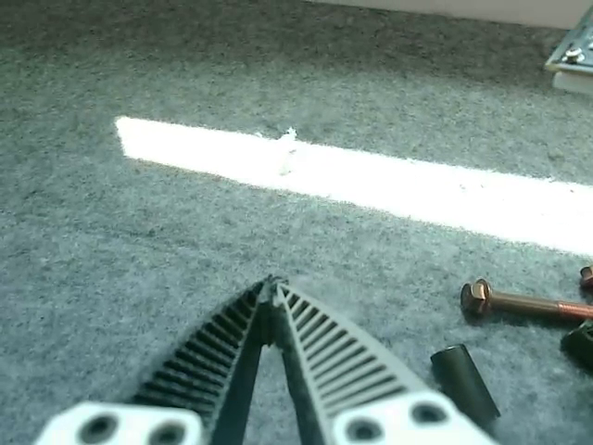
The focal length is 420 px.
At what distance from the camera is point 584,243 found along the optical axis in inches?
9.85

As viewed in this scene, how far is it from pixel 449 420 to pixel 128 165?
26.7 cm

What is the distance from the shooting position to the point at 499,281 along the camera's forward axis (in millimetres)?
235

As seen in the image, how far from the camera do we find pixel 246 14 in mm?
398

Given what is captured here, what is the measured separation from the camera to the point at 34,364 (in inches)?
8.20

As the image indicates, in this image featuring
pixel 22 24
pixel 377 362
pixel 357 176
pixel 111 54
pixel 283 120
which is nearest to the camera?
pixel 377 362

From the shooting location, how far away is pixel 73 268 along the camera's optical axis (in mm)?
240

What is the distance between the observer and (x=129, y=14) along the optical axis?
398mm

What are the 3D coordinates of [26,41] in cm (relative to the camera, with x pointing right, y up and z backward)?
(-24.2, 16.2, -37.4)

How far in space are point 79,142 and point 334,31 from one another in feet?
0.78

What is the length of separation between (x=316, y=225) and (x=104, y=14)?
0.31 m

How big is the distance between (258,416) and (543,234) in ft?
0.64

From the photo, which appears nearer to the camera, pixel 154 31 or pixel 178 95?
pixel 178 95

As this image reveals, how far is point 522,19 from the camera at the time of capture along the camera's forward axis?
0.39 meters

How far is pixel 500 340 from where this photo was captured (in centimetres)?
21.6

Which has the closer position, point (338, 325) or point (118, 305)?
point (338, 325)

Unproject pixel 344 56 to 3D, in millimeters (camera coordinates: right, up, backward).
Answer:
(41, 143, -360)

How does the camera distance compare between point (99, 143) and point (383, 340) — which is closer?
point (383, 340)

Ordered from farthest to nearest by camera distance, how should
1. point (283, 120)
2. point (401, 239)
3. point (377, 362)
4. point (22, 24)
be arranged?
point (22, 24)
point (283, 120)
point (401, 239)
point (377, 362)

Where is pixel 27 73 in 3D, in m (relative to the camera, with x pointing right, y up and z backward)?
(-0.222, 0.123, -0.345)

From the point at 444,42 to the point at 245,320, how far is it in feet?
1.16

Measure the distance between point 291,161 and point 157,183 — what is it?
3.55 inches

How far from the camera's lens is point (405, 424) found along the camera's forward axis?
0.07 meters
